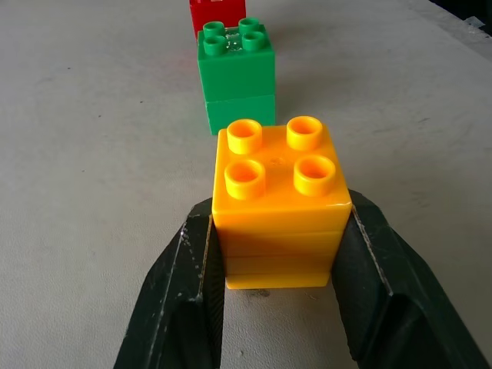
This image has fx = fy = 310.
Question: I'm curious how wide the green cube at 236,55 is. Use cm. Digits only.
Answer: 3.0

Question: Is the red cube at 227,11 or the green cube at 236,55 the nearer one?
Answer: green cube

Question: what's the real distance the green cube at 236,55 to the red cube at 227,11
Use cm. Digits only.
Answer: 6.3

